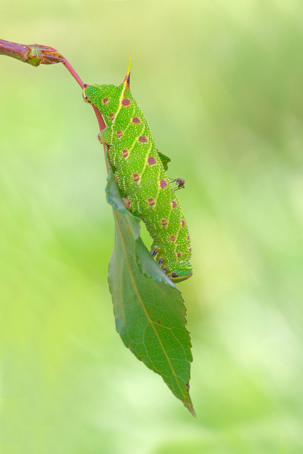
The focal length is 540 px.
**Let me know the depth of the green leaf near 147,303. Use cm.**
It's about 15.2 cm away.

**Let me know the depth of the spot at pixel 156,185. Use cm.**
It's about 17.5 cm away.

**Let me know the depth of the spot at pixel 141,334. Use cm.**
It's about 15.5 cm away.

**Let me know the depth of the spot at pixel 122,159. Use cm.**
It's about 17.0 cm away.

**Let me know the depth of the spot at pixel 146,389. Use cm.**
It's about 22.7 cm away.

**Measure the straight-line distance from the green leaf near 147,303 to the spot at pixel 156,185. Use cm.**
They're about 4.2 cm apart.

